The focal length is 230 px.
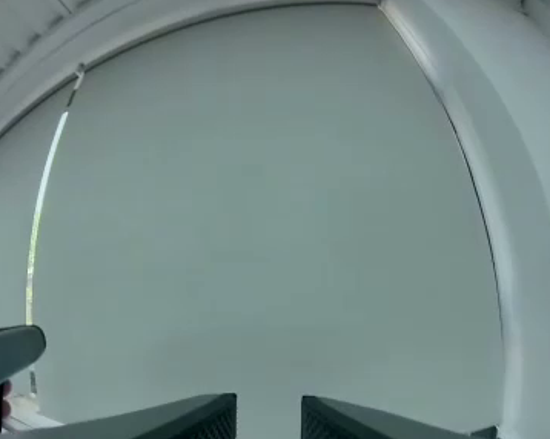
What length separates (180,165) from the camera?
2.453ft

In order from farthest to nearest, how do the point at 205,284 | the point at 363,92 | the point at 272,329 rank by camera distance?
the point at 363,92, the point at 205,284, the point at 272,329

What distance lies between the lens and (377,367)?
47.2cm

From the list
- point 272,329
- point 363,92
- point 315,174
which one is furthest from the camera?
point 363,92

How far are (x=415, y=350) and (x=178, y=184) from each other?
836 mm

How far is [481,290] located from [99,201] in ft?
4.218

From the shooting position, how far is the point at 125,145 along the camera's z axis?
0.827m

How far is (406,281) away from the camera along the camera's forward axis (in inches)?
21.51

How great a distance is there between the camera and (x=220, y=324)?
0.548 metres

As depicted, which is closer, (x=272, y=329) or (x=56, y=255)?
(x=272, y=329)

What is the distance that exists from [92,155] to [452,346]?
142.9 cm

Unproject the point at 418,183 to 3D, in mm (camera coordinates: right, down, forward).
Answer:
(422, -124, 646)

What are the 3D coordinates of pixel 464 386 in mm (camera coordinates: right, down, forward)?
(538, 416, 421)

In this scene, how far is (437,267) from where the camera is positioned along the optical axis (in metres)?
0.552

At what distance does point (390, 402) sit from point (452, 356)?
0.213 metres

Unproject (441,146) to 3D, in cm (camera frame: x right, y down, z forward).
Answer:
(54.0, -26.6, 69.0)

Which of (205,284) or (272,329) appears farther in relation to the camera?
(205,284)

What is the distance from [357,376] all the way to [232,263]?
0.443 meters

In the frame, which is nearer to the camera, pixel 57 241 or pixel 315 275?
pixel 315 275

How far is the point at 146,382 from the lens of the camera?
1.641 ft

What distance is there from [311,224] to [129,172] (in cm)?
65.9

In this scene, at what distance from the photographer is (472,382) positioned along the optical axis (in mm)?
420

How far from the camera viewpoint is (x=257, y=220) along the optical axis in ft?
2.117
